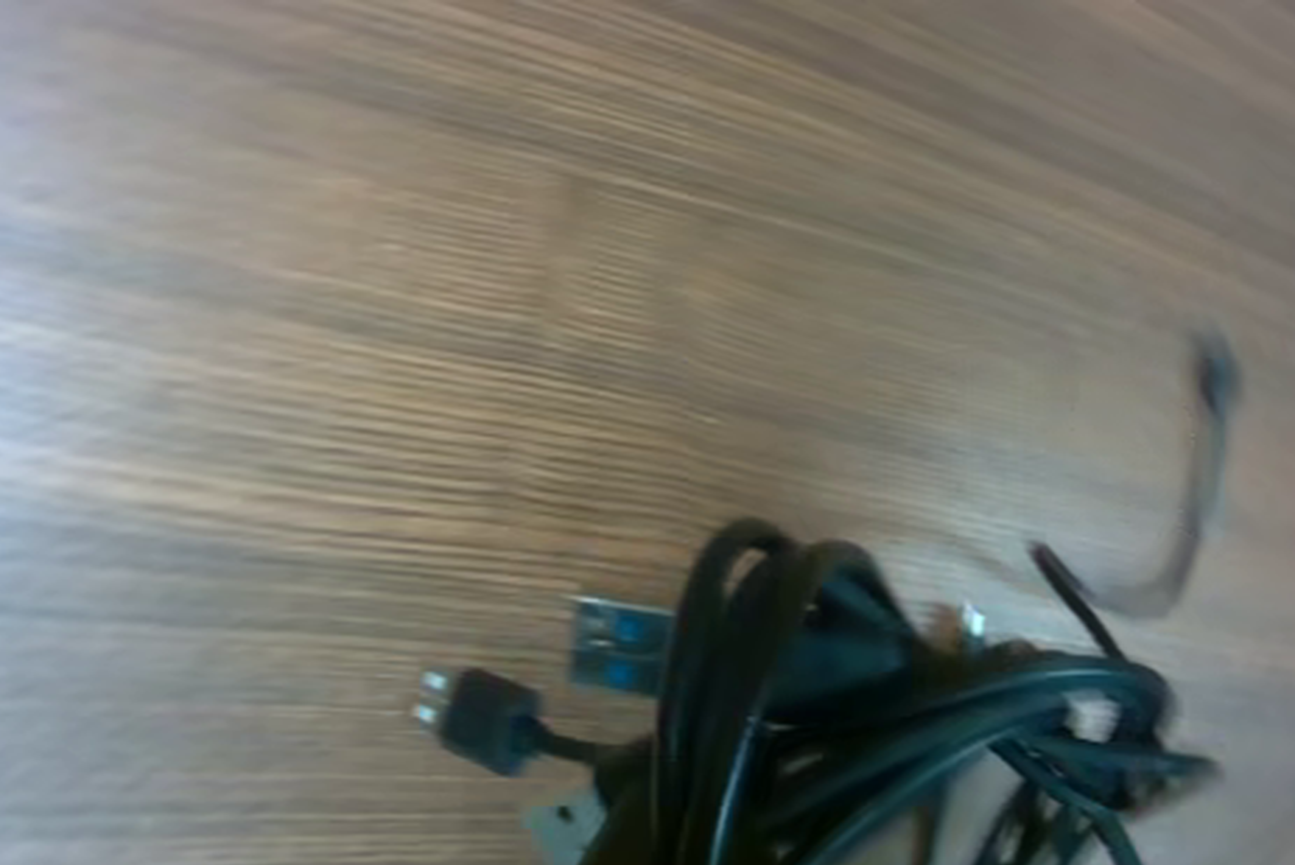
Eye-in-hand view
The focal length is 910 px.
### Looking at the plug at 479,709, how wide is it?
0.8 in.

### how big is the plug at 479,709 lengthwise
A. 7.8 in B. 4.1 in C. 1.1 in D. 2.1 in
C. 1.1 in

